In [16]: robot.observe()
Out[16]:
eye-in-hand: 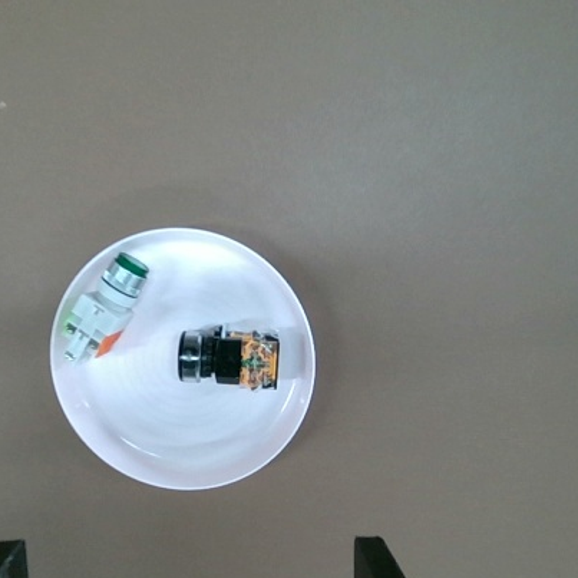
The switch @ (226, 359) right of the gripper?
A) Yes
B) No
A

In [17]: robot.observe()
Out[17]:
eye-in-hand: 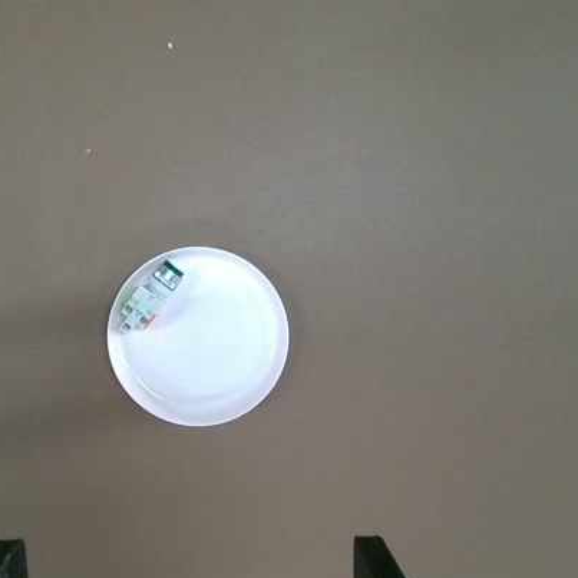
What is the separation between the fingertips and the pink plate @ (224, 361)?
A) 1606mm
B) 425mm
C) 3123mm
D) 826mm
B

